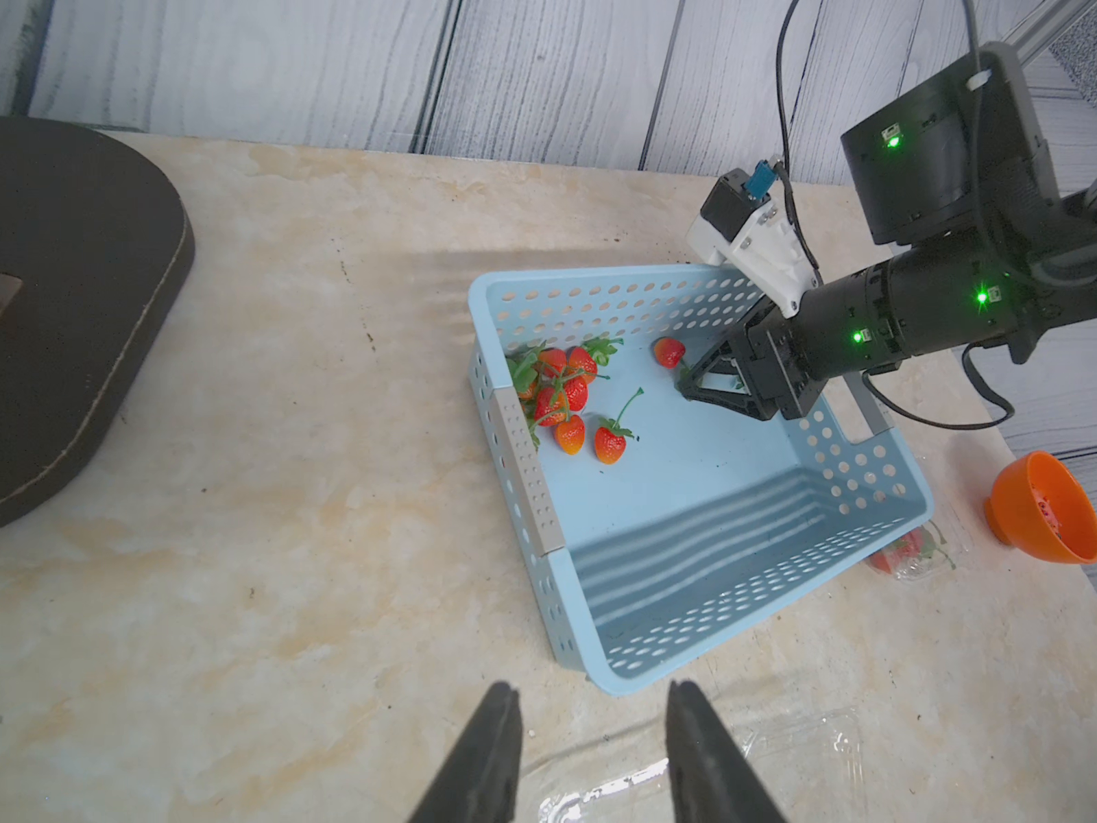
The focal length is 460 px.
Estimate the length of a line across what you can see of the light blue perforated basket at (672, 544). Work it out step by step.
True size ~ 20.8 cm
Edges: (570, 270), (768, 616)
Size in pixels = sqrt((768 - 570)**2 + (616 - 270)**2) = 399 px
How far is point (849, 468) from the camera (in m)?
0.366
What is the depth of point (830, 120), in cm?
54.0
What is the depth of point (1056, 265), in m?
0.190
